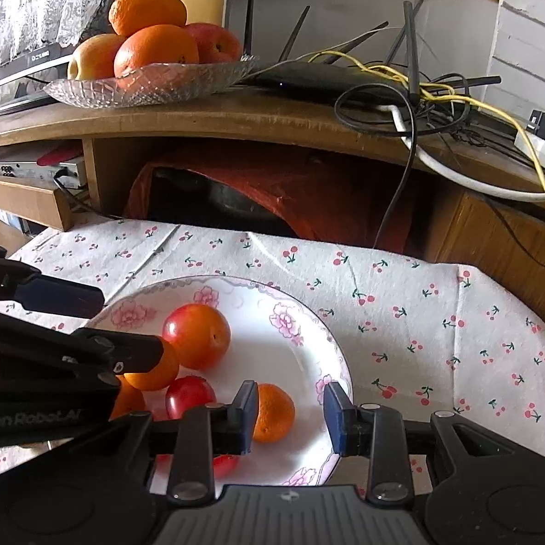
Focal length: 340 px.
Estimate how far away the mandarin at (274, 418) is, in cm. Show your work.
Real size ≈ 3.0 cm
Endpoints: (272, 442), (277, 386)
Apparent size = √((277 − 272)² + (442 − 386)²) = 56 px
Depth = focal length × real size ÷ apparent size = 340 × 3.0 ÷ 56 = 18.2 cm
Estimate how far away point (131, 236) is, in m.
0.335
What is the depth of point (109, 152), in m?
0.341
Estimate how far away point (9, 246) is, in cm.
54.4
